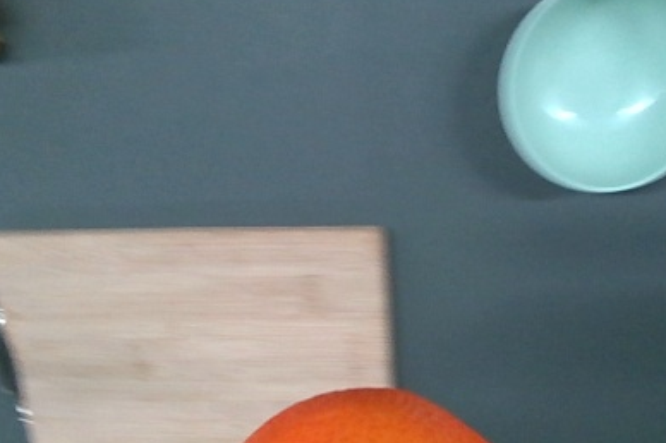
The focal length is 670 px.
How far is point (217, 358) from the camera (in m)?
0.554
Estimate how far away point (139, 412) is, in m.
0.580
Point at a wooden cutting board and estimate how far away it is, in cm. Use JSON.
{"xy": [157, 342], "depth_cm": 55.4}
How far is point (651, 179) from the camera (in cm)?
43.3
